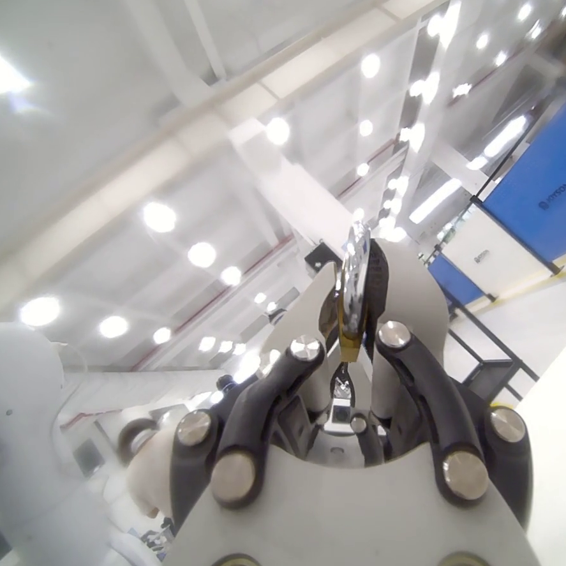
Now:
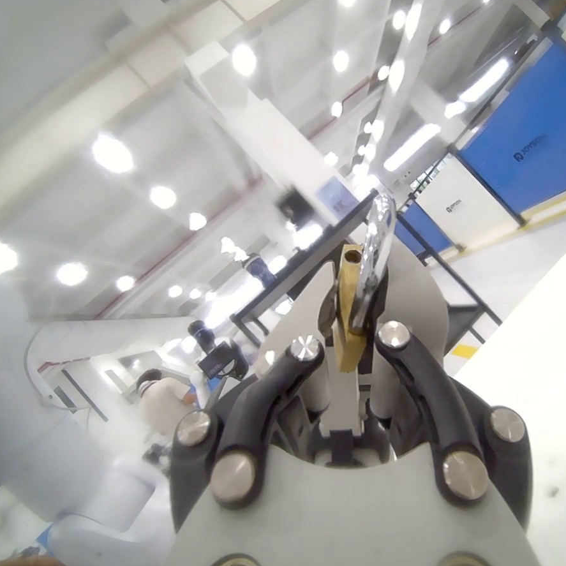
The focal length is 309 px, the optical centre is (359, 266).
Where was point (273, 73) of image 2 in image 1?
[304, 141]
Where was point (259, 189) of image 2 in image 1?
[290, 245]
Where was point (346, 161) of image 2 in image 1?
[372, 215]
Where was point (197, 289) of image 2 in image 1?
[228, 341]
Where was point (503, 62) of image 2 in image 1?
[520, 117]
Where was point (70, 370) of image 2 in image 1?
[102, 421]
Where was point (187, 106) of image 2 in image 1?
[227, 173]
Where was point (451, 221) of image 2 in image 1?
[480, 271]
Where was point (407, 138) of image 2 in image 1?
[431, 192]
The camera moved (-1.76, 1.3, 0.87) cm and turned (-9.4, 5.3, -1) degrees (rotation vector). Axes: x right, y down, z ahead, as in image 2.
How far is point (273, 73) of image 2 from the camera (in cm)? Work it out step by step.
In image 1: (304, 141)
Lens distortion: small
Corrected for the turn = (304, 141) rotated by (9.4, -5.3, 1) degrees = (271, 72)
Disparity in x = 271 − 273 = -2 px, too small to triangulate
Depth ≈ 392.1 cm
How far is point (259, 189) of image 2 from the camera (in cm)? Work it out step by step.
In image 1: (290, 245)
Lens distortion: small
Corrected for the turn = (290, 245) rotated by (9.4, -5.3, 1) degrees = (258, 190)
Disparity in x = 258 − 259 = -1 px, too small to triangulate
Depth ≈ 589.5 cm
